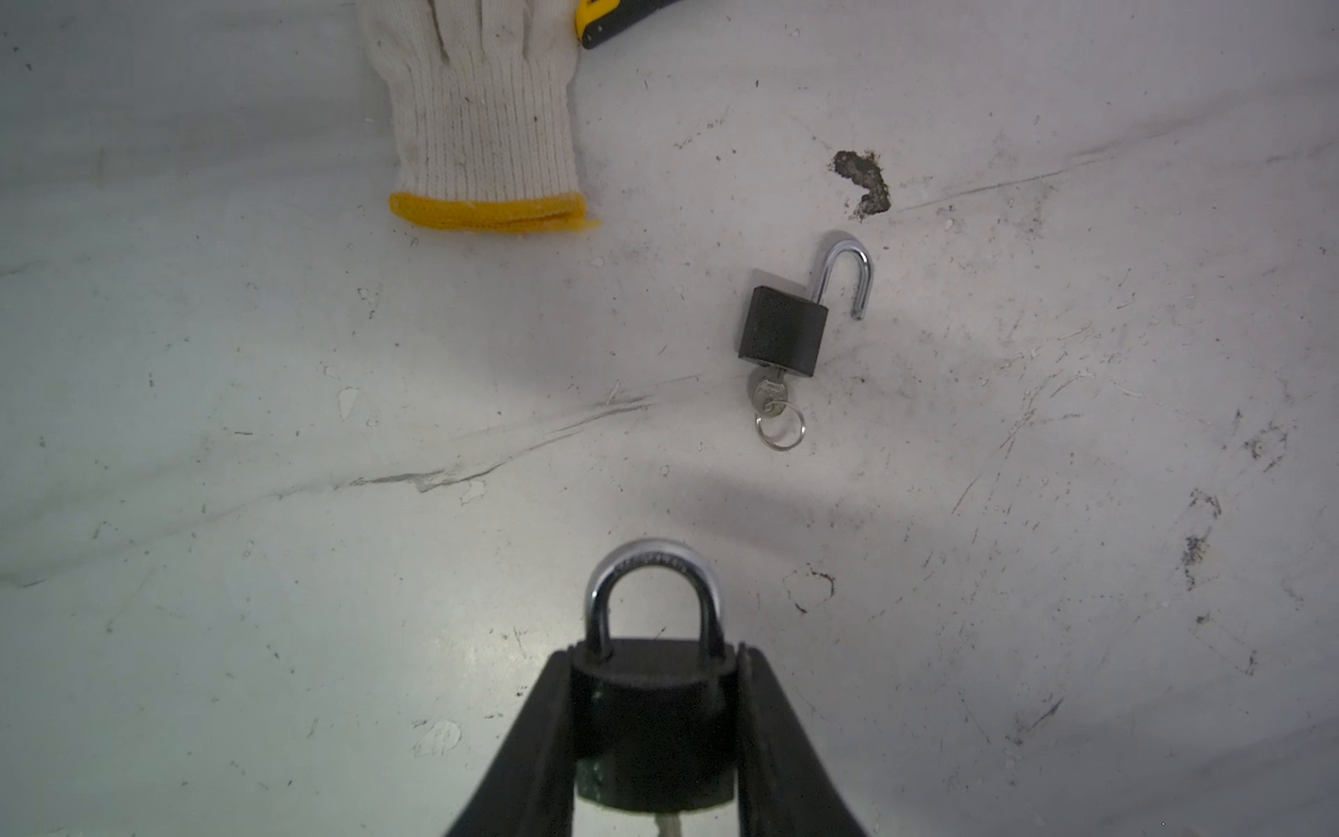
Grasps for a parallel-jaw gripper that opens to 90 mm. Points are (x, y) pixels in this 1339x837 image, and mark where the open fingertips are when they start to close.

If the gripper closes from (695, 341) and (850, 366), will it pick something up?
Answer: Yes

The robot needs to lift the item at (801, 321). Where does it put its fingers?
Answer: [[712, 340], [831, 375]]

